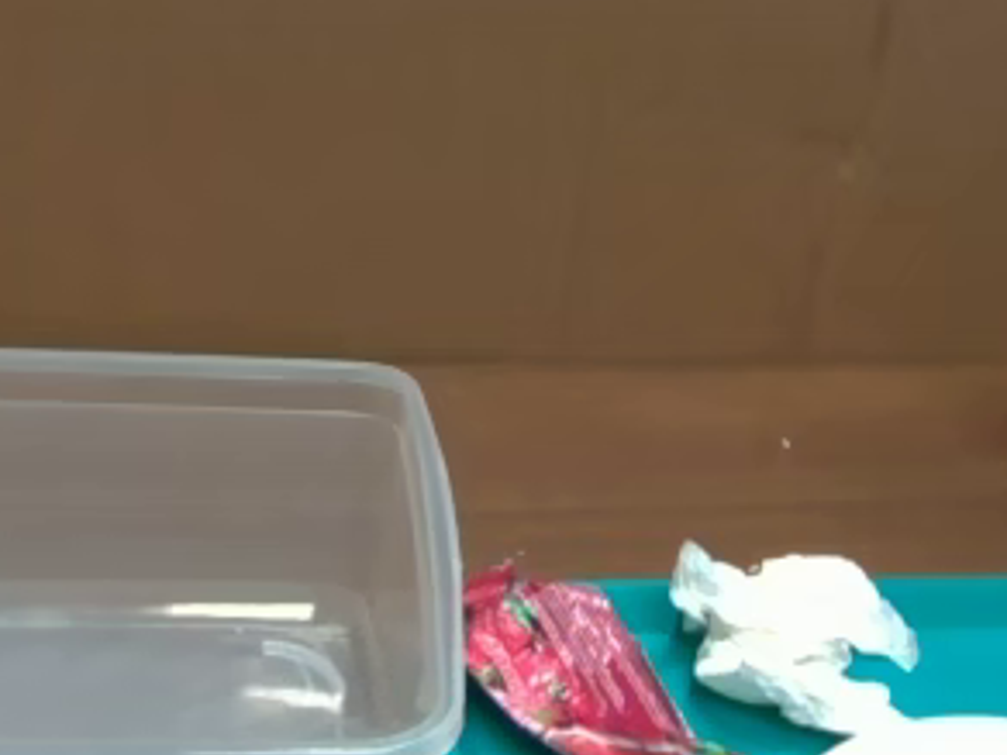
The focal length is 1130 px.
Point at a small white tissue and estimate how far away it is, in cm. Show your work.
Position in the image: (794, 611)
Edge pixels: (676, 605), (914, 665)
Apparent size = √((914 − 676)² + (665 − 605)²) = 245 px
Real size ≈ 7.7 cm
Depth = focal length × real size ÷ apparent size = 1130 × 7.7 ÷ 245 = 35.5 cm
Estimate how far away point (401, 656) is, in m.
0.288
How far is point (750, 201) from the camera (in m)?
0.606
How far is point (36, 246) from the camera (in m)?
0.578
